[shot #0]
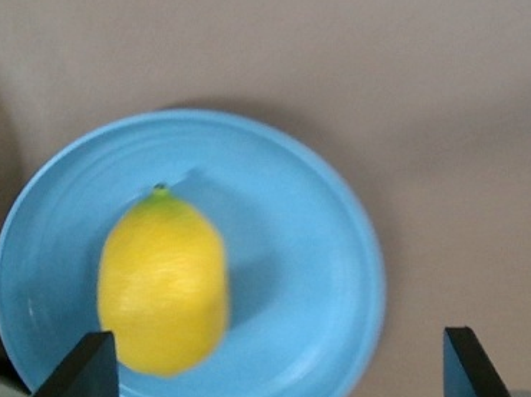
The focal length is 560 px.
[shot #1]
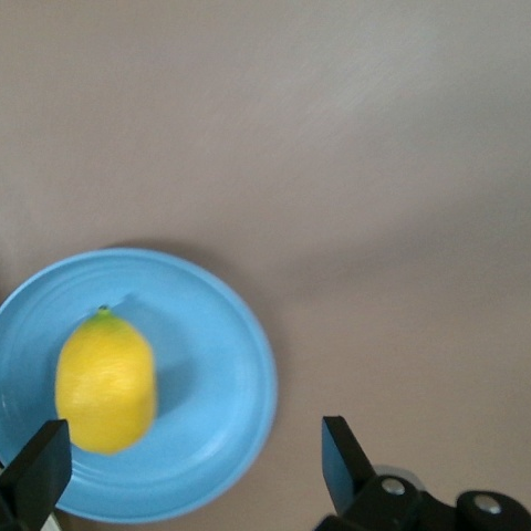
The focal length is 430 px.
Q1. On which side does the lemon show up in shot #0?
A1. Left

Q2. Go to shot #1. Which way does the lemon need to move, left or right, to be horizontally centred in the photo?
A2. Right

